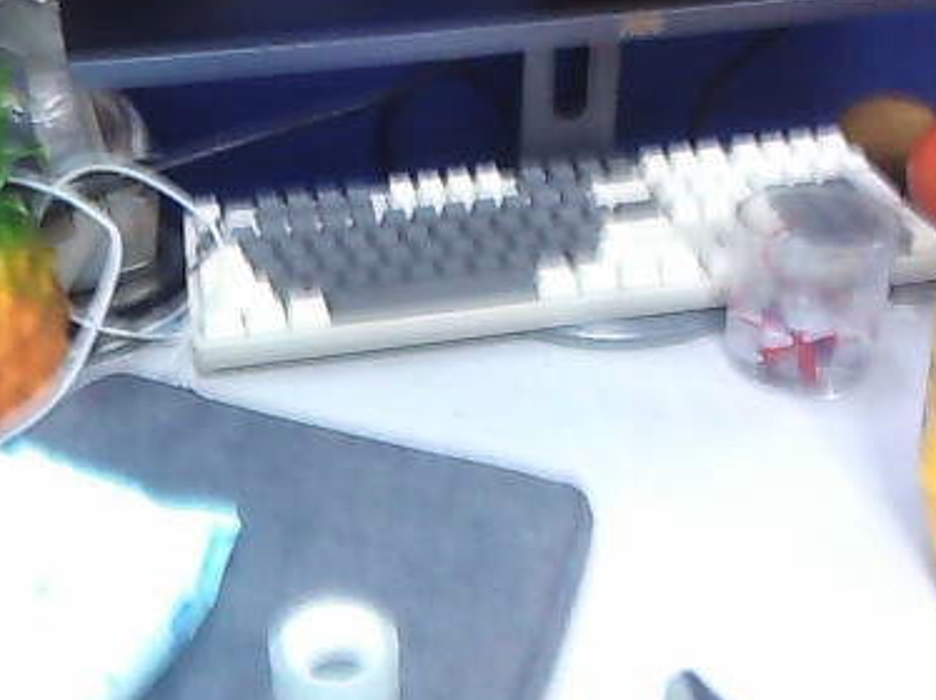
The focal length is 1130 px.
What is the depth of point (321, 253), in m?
0.666
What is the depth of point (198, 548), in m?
0.421
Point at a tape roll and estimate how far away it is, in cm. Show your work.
Pixel: (339, 668)
Edges: (271, 668), (399, 668)
Size in pixels = 399 − 271 = 128 px
Actual size ≈ 4.4 cm
Distance = focal length × actual size / size in pixels = 1130 × 4.4 / 128 = 38.8 cm
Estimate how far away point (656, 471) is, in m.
0.536
